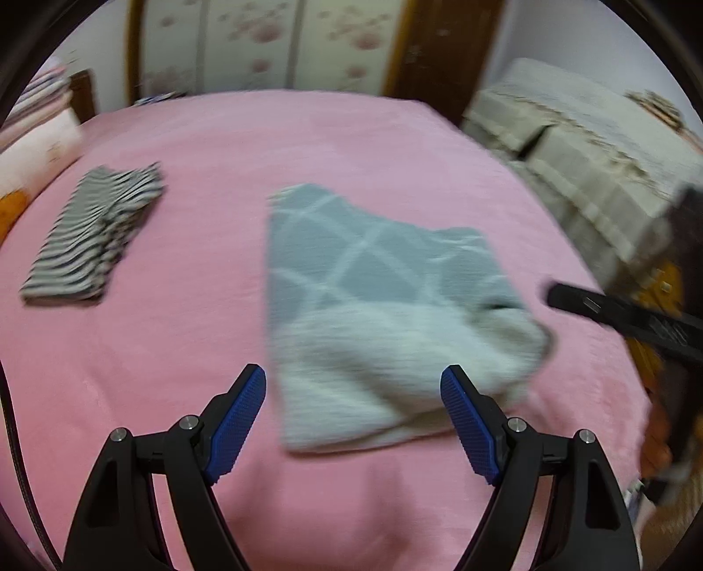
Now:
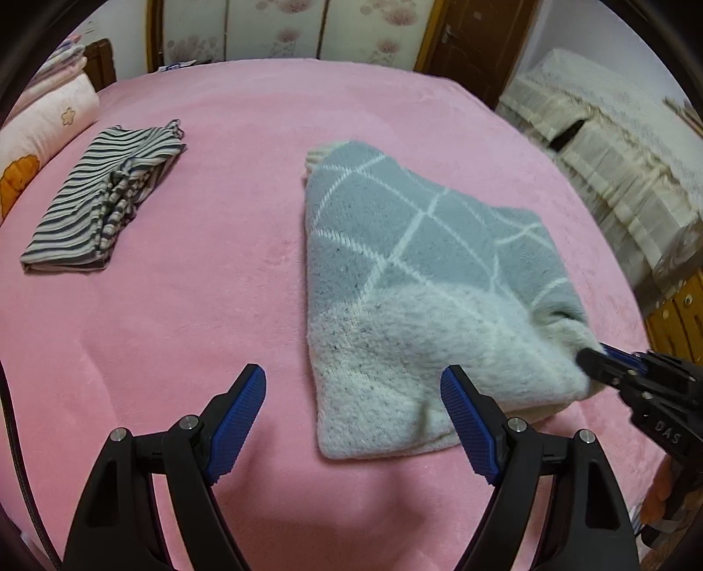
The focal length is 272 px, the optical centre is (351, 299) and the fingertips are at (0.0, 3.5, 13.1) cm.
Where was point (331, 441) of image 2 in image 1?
[288, 436]
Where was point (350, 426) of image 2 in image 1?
[302, 423]
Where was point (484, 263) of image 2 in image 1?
[417, 281]
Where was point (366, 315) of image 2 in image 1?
[305, 332]
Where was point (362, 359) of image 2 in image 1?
[308, 366]
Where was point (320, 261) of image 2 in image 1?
[276, 291]
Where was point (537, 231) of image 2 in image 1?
[475, 244]
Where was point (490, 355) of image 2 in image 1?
[411, 358]
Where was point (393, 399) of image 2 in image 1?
[334, 396]
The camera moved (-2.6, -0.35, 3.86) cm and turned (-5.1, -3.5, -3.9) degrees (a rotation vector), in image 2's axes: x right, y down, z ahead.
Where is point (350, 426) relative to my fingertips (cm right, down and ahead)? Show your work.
In image 1: (302, 423)
Lens distortion: too large to triangulate
Depth ≈ 13.9 cm
Right of the camera ≈ 0.0 cm
Down from the camera ≈ 7.1 cm
Offset = (right, down, depth) − fingertips = (0.0, 7.1, 13.9) − (0.0, 3.5, 13.1) = (0.0, 3.6, 0.8) cm
Is that point where the fingertips would close? no
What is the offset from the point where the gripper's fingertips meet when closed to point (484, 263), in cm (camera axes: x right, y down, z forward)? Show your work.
In image 1: (417, 281)
Lens distortion: too large to triangulate
Depth ≈ 18.3 cm
Right of the camera ≈ 9.9 cm
Down from the camera ≈ -2.6 cm
Offset = (right, down, depth) − fingertips = (9.9, -2.6, 18.3) − (0.0, 3.5, 13.1) = (9.9, -6.1, 5.2) cm
Is that point where the fingertips would close? no
